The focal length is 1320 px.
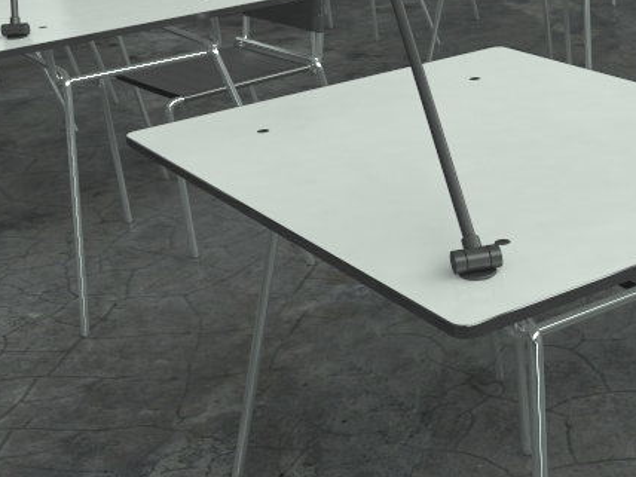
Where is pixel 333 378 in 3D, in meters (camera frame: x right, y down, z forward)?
(0.03, 0.27, 2.63)

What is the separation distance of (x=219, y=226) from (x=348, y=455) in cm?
123

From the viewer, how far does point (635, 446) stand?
89.0 inches

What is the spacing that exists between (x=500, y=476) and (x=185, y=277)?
1179 millimetres

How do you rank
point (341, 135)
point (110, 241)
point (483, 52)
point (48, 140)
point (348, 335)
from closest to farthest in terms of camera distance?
1. point (341, 135)
2. point (483, 52)
3. point (348, 335)
4. point (110, 241)
5. point (48, 140)

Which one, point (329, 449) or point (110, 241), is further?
point (110, 241)

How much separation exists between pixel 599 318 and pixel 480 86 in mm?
851

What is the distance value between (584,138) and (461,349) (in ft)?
3.22

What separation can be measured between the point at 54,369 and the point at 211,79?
0.84 meters

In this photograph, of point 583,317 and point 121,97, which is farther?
point 121,97

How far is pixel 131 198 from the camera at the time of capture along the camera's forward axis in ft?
12.4

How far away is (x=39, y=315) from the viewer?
121 inches

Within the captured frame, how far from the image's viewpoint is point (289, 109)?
6.72 ft

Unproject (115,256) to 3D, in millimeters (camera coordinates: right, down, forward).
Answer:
(-497, 41, 3367)

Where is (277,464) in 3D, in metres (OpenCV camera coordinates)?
(-0.07, 0.39, 2.37)

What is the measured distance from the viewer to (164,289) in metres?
3.14

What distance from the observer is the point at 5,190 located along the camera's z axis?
394 cm

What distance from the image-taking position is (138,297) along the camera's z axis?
3110mm

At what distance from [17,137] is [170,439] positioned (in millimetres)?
2204

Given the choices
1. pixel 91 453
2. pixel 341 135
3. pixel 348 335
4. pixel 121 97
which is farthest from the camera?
pixel 121 97

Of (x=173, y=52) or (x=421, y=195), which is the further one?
(x=173, y=52)

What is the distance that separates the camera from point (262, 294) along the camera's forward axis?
211 cm

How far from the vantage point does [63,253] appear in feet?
11.2
